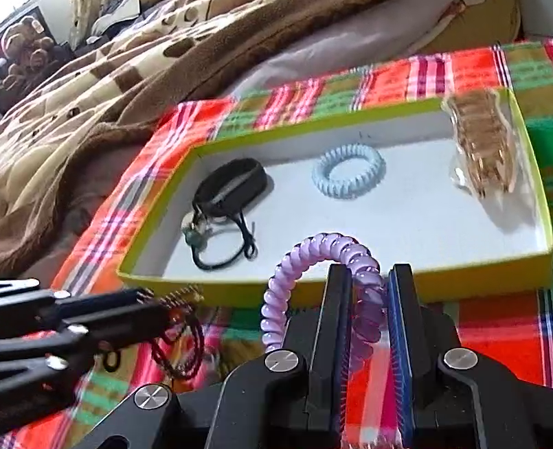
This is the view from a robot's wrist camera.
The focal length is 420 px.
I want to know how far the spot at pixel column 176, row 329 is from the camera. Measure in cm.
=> It's 27.1 centimetres away.
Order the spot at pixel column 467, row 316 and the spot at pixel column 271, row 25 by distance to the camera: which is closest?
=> It's the spot at pixel column 467, row 316.
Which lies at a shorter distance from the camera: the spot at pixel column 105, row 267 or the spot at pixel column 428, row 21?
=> The spot at pixel column 105, row 267, it seems.
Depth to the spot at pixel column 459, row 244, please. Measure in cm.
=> Around 22.6 centimetres.
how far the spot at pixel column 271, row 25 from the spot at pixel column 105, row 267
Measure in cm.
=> About 48.1 centimetres apart.
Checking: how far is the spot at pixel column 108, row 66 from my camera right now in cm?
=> It's roughly 107.4 centimetres from the lens.
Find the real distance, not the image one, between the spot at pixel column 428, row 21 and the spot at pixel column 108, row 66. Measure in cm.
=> Close to 86.4 centimetres.
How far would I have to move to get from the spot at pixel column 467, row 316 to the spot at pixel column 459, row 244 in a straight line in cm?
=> roughly 4.8 centimetres
